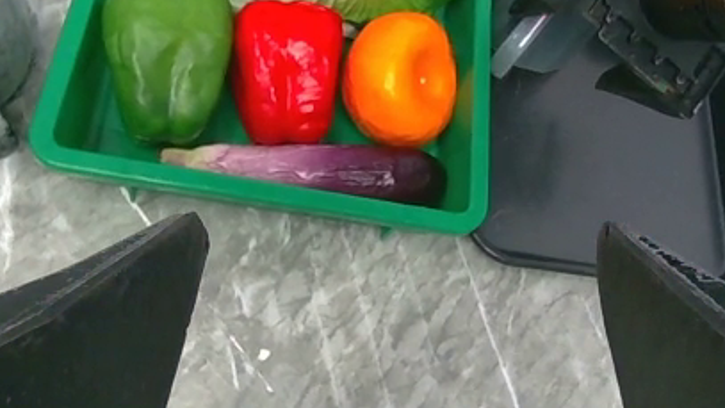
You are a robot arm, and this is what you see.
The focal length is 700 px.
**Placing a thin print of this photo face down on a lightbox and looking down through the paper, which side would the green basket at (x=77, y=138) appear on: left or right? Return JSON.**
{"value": "right"}

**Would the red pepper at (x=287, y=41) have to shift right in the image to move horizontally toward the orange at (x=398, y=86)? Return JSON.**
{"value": "yes"}

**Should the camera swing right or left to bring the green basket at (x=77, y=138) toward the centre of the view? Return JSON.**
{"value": "left"}

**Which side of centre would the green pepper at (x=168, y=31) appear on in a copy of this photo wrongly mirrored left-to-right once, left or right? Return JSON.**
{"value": "right"}

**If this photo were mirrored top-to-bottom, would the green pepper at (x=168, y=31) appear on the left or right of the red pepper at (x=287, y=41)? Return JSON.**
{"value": "left"}

